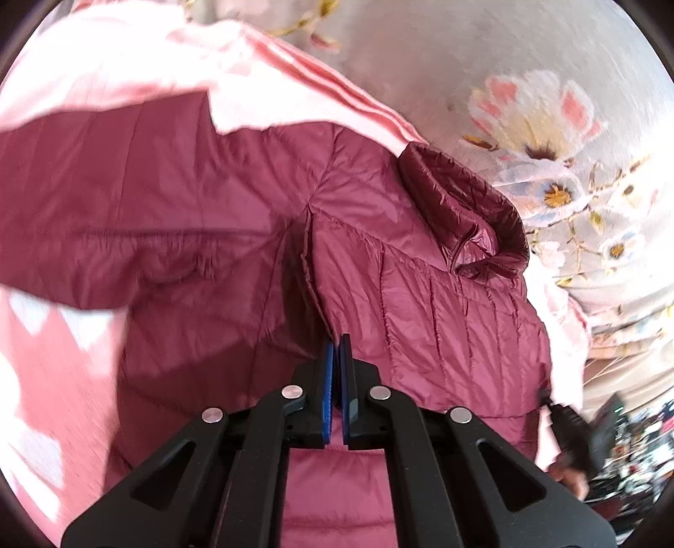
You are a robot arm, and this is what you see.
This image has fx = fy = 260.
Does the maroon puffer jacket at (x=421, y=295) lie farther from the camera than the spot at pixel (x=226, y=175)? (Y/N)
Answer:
Y
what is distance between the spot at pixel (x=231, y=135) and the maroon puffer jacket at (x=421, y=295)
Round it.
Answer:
Approximately 23 cm
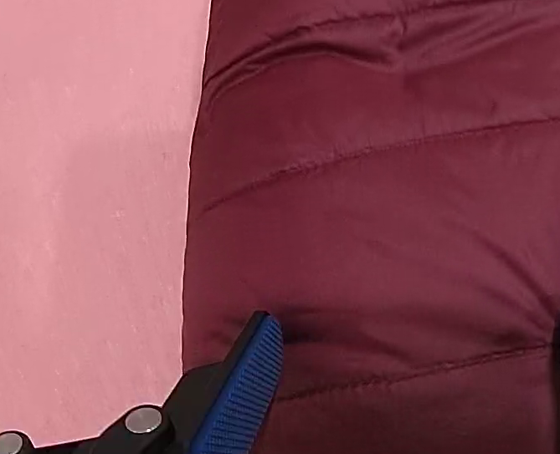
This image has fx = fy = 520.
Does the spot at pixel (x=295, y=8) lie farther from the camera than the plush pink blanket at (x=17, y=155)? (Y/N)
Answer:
N
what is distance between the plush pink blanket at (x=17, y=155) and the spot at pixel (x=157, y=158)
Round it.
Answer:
Approximately 11 cm
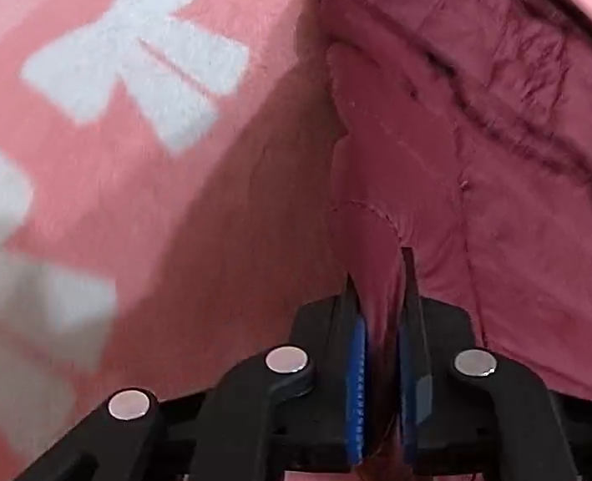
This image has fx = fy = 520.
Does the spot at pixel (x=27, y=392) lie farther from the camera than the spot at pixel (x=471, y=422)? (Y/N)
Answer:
Y
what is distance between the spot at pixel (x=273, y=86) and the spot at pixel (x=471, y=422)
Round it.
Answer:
Approximately 22 cm
